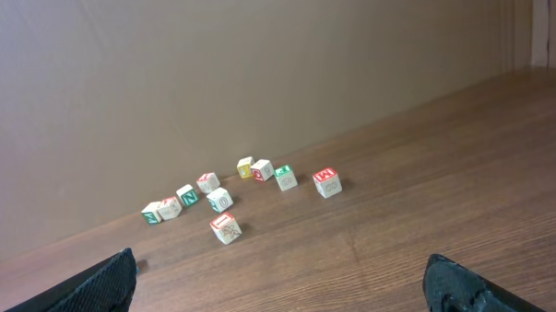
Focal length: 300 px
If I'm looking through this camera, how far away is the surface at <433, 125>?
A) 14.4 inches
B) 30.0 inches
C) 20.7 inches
C) 20.7 inches
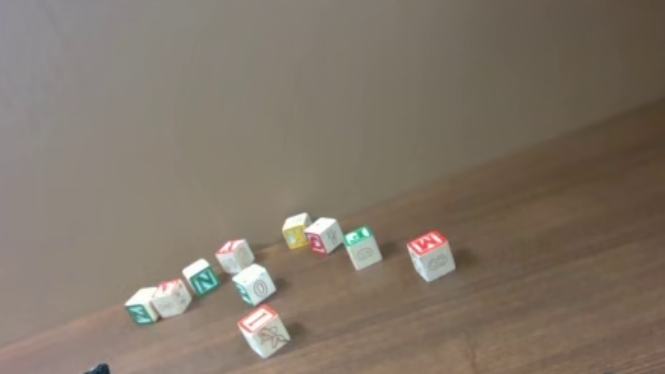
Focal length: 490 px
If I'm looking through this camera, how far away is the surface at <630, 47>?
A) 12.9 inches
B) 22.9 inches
B) 22.9 inches
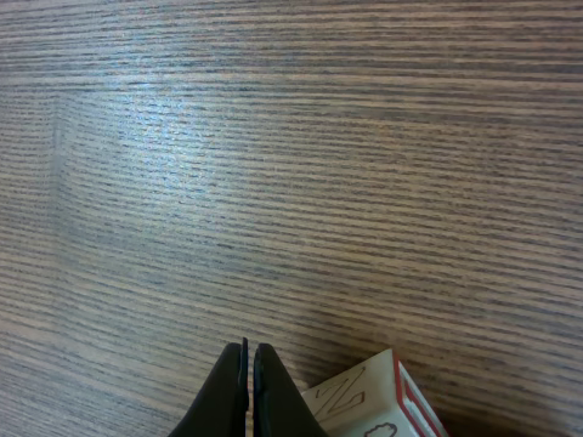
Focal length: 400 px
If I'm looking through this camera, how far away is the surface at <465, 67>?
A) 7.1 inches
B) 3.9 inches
B) 3.9 inches
